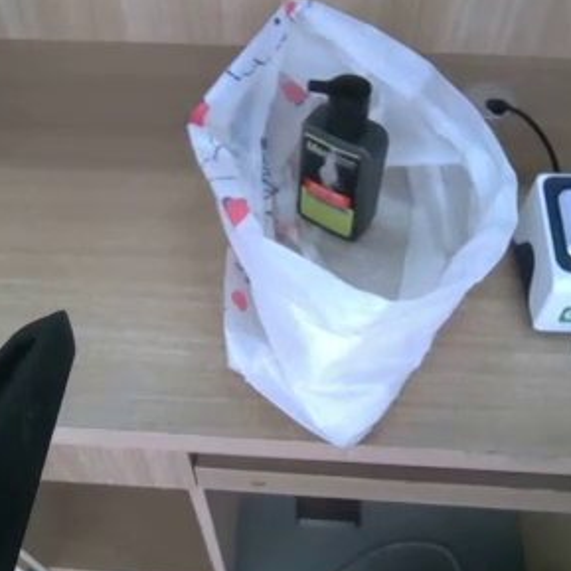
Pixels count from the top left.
Measure longest side of the bottle. [m]
Answer:
0.130 metres
Distance of the bottle at x=344, y=139 relative to the bag at x=338, y=307 (m)?
Answer:
0.167 metres
In this image, is the bottle narrower than 0.04 metres? Write 1 for yes and 0 for no.
Answer:
0
Depth reading at the bottle (m)?
Answer:
0.479 metres
